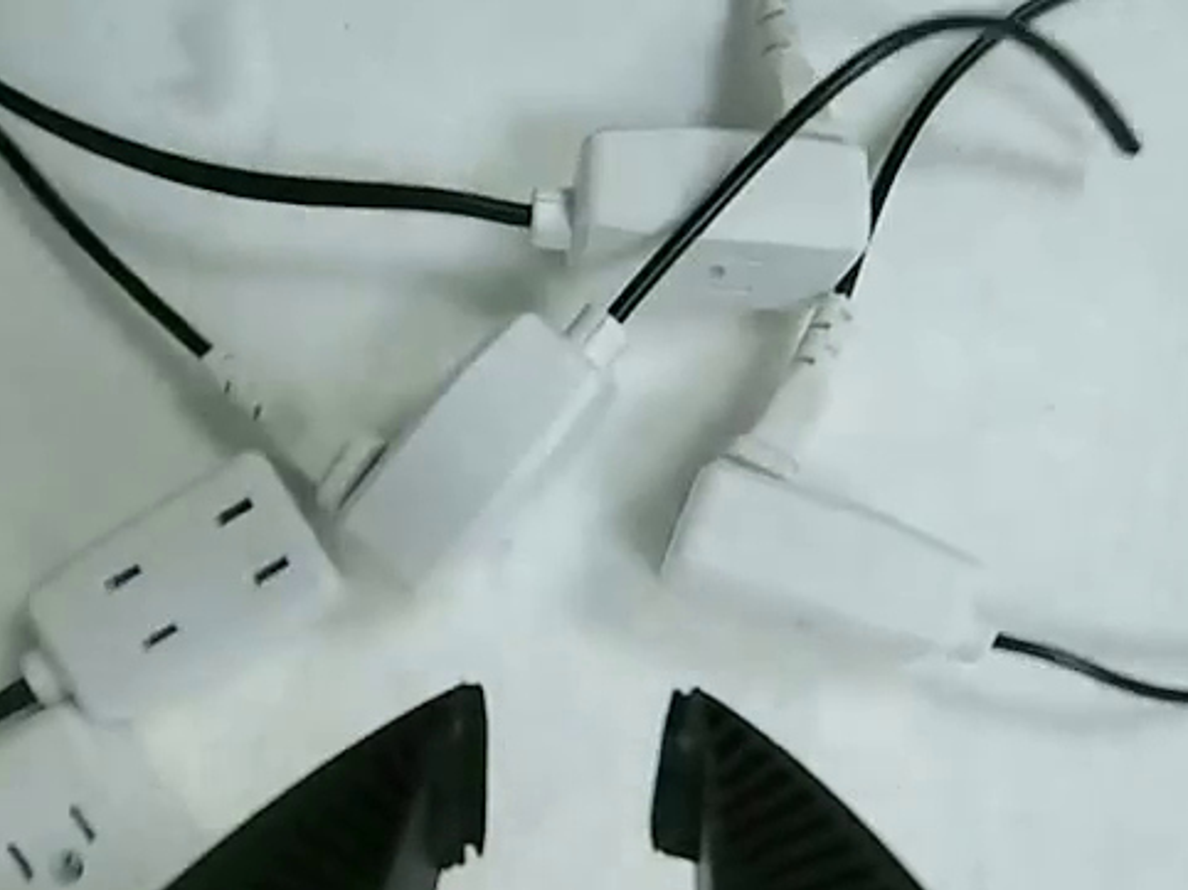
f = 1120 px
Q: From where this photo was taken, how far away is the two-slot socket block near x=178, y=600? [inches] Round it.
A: It's 8 in away.
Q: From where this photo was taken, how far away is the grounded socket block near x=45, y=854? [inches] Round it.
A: It's 7 in away.
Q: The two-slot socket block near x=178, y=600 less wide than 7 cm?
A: Yes.
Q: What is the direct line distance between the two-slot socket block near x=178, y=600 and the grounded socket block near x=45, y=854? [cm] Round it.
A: ~5 cm
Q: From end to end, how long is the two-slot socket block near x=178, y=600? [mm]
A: I'd say 52 mm.
